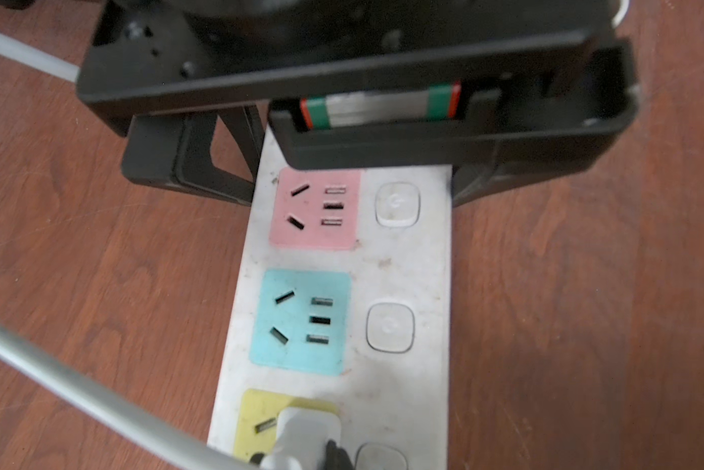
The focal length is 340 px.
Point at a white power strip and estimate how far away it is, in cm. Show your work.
Position in the image: (389, 390)
Opposite edges: (223, 356), (448, 362)
Size in the image = √((448 - 223)² + (362 - 356)²) = 225 px
Physical size ≈ 7.5 cm
Depth = focal length × physical size / size in the image = 340 × 7.5 / 225 = 11.3 cm
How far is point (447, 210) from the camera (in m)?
0.12
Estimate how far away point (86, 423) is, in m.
0.16
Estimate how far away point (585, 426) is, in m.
0.12
